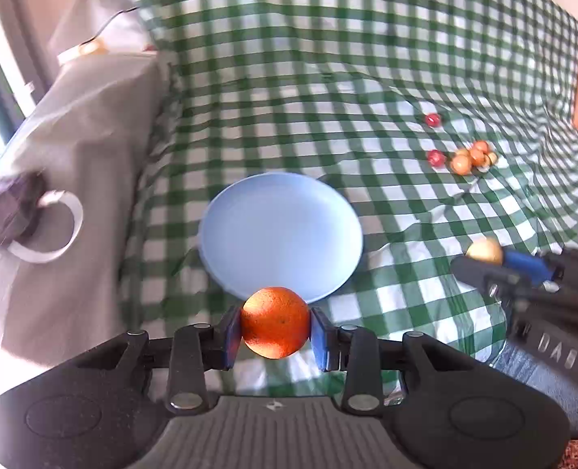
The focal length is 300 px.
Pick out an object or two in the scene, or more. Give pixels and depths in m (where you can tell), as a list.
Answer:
- green-and-white checked cloth (326,71): 0.555 m
- white ring (49,229)
- bare blue plate (282,221): 0.384 m

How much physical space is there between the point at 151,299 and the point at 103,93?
0.27 metres

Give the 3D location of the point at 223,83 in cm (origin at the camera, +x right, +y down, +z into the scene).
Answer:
(-13.1, -30.9, 55.1)

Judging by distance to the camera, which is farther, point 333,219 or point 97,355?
point 333,219

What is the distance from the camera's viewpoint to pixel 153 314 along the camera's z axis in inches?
11.63

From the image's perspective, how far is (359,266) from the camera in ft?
1.18

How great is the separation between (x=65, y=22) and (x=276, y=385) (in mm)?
782

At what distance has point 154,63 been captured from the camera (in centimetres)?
40.2

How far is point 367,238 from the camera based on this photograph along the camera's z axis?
383 mm

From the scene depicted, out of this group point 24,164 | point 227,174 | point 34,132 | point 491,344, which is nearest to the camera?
point 24,164

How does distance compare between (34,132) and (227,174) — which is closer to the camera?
(34,132)

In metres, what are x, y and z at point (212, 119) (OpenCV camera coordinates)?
(-0.138, -0.210, 0.509)

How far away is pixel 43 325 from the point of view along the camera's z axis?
0.17m

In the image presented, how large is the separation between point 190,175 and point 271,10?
15.11 inches

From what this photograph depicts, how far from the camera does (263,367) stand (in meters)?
0.28

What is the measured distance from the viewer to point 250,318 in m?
0.13

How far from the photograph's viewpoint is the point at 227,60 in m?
0.53

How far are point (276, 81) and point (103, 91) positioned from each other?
1.163 ft
